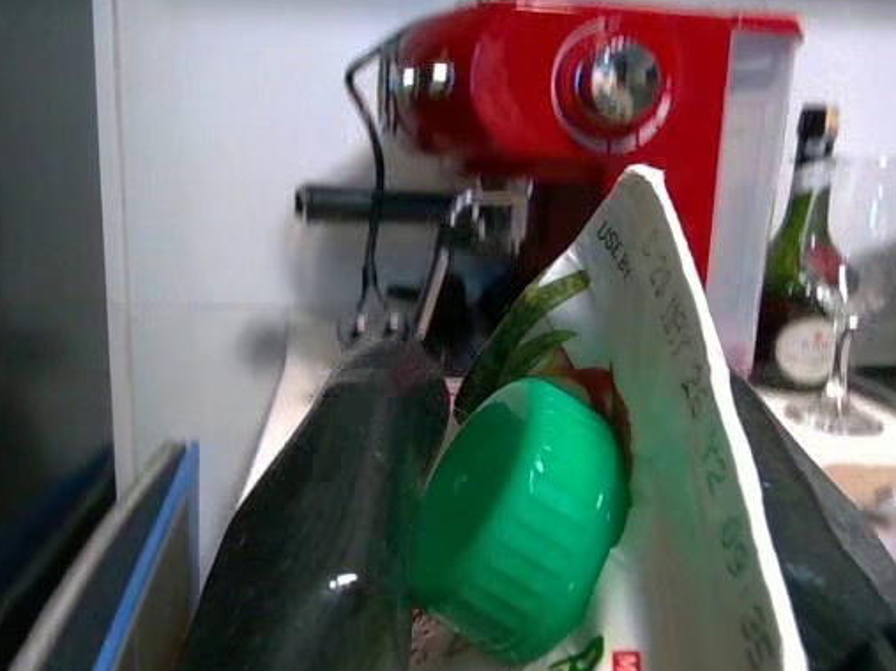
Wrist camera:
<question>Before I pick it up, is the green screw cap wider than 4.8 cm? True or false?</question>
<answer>False</answer>
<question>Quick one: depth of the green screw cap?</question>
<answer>7.3 cm</answer>
